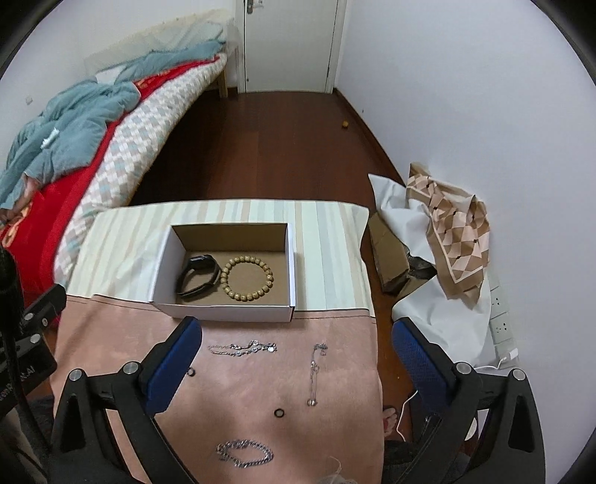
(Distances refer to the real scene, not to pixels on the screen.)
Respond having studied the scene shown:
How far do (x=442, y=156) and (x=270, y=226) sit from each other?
823mm

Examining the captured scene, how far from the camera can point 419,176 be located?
30.06 inches

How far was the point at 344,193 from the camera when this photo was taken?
3.551ft

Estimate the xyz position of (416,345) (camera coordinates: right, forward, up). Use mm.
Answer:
(50, 80, -38)

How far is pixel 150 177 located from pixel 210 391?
1.256 m

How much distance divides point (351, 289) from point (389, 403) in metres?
0.560

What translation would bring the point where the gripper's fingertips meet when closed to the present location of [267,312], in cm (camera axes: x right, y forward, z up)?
(-3.5, 13.3, -3.3)

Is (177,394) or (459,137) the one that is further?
(459,137)

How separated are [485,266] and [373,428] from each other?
23.28 inches

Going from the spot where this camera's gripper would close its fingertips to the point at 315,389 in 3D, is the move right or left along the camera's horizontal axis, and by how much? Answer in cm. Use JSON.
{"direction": "right", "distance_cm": 2.4}

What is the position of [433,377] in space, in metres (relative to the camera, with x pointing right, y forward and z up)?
(0.051, 0.065, -0.046)

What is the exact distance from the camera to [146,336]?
27.4 cm

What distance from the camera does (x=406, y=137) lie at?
3.123 feet

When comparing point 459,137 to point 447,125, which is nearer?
point 459,137

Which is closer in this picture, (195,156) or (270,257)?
(270,257)

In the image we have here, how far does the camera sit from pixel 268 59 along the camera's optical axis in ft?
5.011

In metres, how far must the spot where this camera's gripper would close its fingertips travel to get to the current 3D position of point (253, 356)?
0.191

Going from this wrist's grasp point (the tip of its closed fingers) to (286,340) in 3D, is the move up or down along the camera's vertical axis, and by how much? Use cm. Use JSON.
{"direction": "down", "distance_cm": 8.2}

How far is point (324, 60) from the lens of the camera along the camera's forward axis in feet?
5.149

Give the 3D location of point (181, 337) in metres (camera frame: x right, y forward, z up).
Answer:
(-0.049, 0.085, -0.036)

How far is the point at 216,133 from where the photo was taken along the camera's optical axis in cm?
132.9

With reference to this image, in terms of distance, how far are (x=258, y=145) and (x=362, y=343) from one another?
1272 millimetres

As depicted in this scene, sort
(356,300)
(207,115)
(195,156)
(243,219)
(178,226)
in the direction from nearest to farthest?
(178,226)
(356,300)
(243,219)
(195,156)
(207,115)

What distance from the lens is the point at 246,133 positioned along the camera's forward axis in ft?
4.369

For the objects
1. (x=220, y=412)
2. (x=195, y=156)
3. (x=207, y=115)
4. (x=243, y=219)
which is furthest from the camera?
(x=207, y=115)

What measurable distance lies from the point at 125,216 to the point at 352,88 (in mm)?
1866

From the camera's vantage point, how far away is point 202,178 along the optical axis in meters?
1.076
